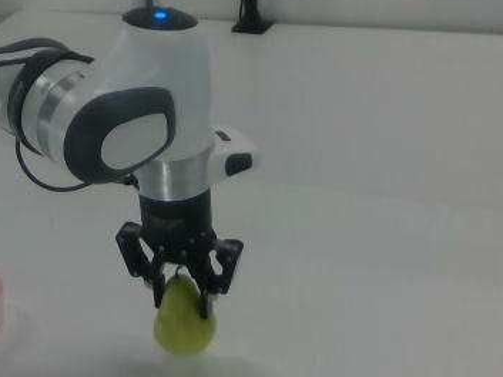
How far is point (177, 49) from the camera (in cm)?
76.0
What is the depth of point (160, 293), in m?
0.98
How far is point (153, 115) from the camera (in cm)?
75.3
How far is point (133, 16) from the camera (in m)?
0.77
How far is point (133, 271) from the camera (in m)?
0.97
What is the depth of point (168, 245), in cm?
92.5
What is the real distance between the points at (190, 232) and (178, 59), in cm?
19.7
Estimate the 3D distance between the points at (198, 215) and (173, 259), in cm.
8.0
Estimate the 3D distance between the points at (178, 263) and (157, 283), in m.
0.05
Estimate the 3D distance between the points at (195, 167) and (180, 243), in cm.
11.5
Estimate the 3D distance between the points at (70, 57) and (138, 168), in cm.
12.7
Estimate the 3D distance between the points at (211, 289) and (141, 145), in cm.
24.5
